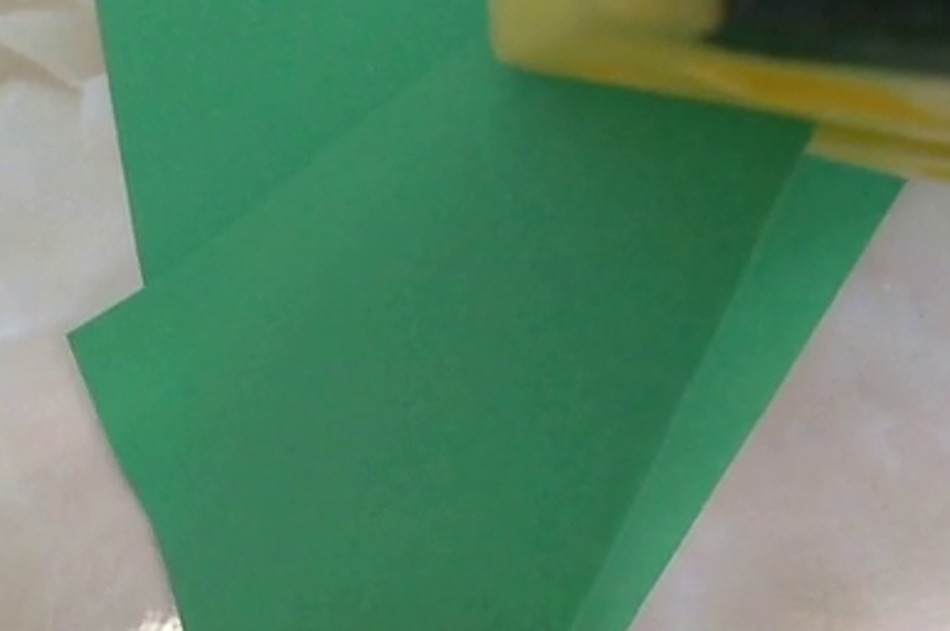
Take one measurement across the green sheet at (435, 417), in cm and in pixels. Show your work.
Real span: about 7.5 cm
Opposite edges: (102, 419), (754, 416)
Apparent span = sqrt((754 - 102)^2 + (419 - 416)^2) = 652 px
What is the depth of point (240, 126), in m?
0.106
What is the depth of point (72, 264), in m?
0.111
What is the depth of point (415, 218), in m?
0.089
